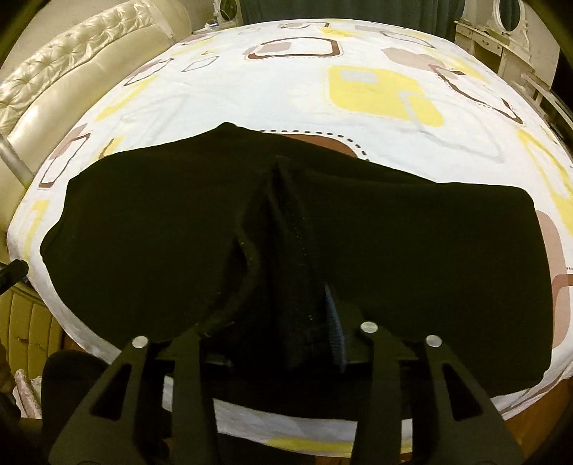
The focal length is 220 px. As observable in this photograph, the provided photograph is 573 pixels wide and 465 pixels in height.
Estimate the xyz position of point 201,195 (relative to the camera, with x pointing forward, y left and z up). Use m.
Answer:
(0.174, 0.071, 0.029)

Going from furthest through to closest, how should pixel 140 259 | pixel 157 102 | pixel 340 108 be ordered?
1. pixel 157 102
2. pixel 340 108
3. pixel 140 259

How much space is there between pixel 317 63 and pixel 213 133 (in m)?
0.310

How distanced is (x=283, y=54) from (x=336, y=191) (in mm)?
484

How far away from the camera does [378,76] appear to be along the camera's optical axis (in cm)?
31.0

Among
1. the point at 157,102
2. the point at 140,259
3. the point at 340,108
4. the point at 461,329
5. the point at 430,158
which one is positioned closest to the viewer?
the point at 461,329

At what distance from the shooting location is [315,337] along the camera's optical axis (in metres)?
0.101

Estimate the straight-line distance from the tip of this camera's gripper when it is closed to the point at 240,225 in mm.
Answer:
52

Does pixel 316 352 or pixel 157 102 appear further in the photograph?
pixel 157 102

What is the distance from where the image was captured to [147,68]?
2.294 feet

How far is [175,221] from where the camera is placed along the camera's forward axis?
6.46 inches

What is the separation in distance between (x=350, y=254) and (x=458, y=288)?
0.262 ft

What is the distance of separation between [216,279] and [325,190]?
0.094 m

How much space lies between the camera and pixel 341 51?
40.3 centimetres

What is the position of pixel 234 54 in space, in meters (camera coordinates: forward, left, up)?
(0.480, 0.152, 0.519)

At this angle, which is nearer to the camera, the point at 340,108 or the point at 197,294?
the point at 197,294

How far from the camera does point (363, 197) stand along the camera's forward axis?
14.5cm

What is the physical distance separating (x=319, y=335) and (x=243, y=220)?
0.279 ft

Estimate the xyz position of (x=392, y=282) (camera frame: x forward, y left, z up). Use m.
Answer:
(0.118, -0.063, -0.030)

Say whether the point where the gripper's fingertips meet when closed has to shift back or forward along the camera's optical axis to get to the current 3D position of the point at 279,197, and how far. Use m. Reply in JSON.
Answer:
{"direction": "forward", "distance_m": 0.023}

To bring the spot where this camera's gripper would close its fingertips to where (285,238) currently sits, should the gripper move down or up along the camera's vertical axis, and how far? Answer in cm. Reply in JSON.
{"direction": "up", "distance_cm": 3.2}

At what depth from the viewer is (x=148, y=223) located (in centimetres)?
16.6

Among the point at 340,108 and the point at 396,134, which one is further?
the point at 340,108

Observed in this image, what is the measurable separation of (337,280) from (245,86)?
36.1 cm

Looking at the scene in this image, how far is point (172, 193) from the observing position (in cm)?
18.1

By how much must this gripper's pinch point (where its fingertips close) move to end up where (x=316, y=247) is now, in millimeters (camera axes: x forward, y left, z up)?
(2, -17, 27)

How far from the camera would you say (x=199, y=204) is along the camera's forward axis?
169 millimetres
